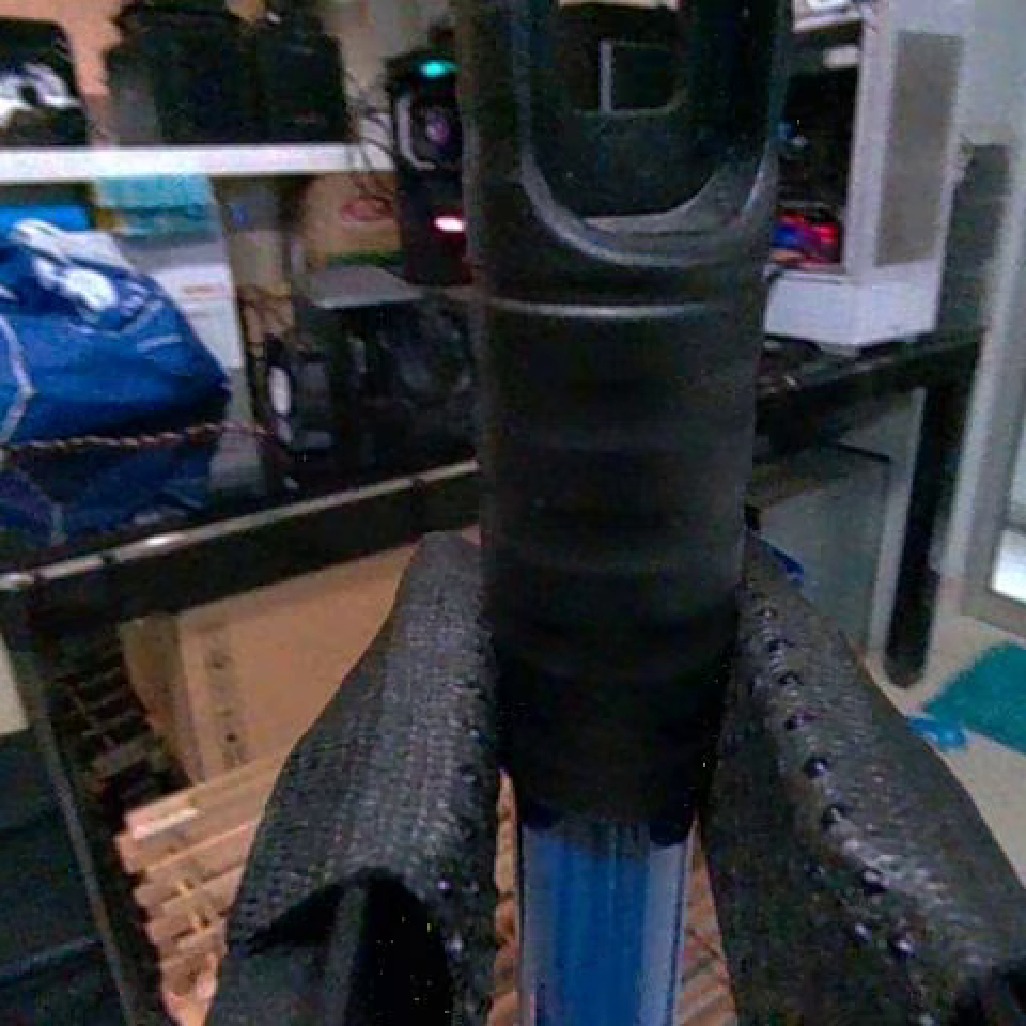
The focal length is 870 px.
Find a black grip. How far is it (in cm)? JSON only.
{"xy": [618, 225], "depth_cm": 6.3}
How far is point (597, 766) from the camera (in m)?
0.080
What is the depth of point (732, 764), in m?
0.077
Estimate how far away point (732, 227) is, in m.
0.064
